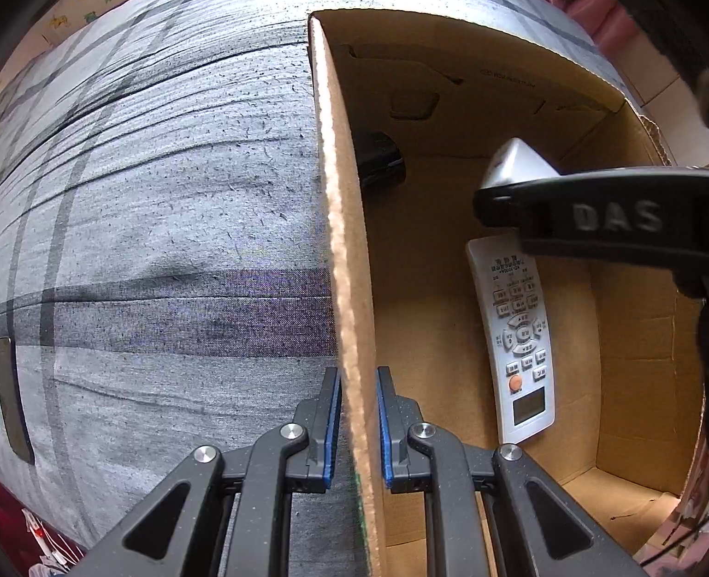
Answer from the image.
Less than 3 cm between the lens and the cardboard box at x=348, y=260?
No.

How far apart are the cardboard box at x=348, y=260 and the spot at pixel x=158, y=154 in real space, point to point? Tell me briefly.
Approximately 23.2 cm.

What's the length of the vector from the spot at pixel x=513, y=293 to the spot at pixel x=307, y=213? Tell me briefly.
I'd say 13.7 cm.

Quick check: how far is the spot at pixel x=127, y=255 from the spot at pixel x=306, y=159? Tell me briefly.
roughly 15.4 cm

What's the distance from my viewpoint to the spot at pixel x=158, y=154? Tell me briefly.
Depth: 18.0 cm.

